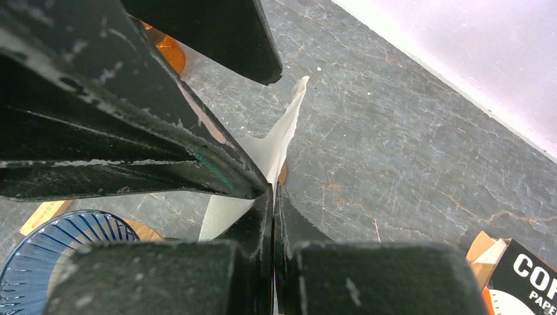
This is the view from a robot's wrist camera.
(1) Find the distance between pixel column 367, row 16 and the camera. (in inches) Leave out the unit.
Solution: 22.0
(2) How far away does pixel column 410, row 195 sit from the point where this was shot? (in inches) Leave out the unit.
Solution: 16.9
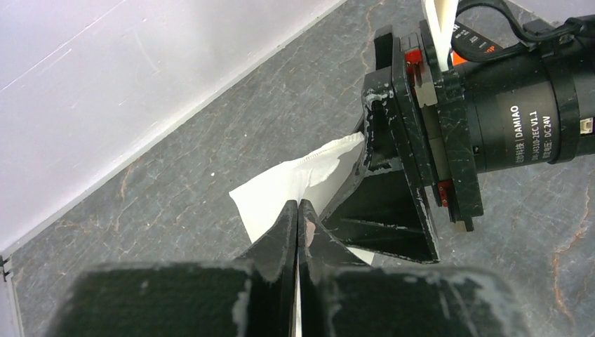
(3) Find the distance between pixel column 563, row 51 and the camera. (in inches) Leave out the unit.
Solution: 4.9
(4) How far away does pixel column 558, row 18 sit from the point where this was shot? (in inches) Leave out the unit.
Solution: 20.5
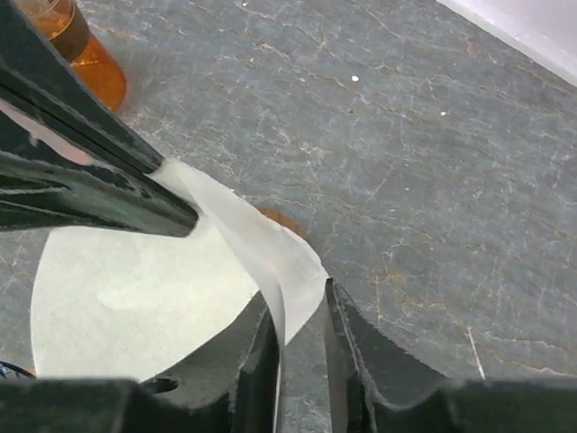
(5) Find the distance between pixel column 446, row 229 and the camera. (in inches) Leave out the unit.
Solution: 17.3
(6) How far away does pixel column 544, row 367 sit from the point where this was shot? (in inches) Leave out the unit.
Solution: 15.3
